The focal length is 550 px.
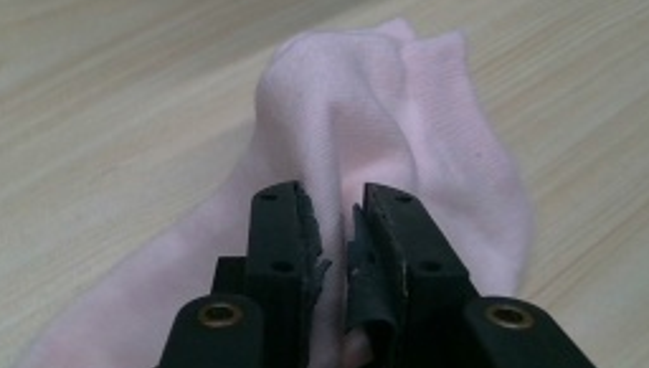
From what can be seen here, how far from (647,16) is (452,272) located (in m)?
0.210

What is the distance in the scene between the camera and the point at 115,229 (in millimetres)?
152

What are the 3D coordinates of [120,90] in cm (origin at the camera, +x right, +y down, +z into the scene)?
(-6.7, -3.1, 17.7)

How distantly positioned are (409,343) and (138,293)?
0.079 m

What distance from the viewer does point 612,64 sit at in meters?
0.215

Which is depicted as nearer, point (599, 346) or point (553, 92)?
point (599, 346)

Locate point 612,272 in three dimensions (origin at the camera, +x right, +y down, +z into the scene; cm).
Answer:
(8.5, 2.6, 16.8)

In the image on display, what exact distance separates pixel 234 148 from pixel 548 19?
0.451 ft

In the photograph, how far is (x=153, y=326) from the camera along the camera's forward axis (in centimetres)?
12.5

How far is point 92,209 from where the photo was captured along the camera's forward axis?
15.4 cm

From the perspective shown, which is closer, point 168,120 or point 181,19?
point 168,120

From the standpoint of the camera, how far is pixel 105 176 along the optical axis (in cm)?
16.0

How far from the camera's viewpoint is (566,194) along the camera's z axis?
18.0cm

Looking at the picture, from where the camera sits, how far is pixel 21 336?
13.3 centimetres

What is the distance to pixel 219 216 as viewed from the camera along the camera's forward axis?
0.475ft

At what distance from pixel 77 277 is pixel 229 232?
0.143 feet

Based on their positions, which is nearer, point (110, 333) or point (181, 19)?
point (110, 333)
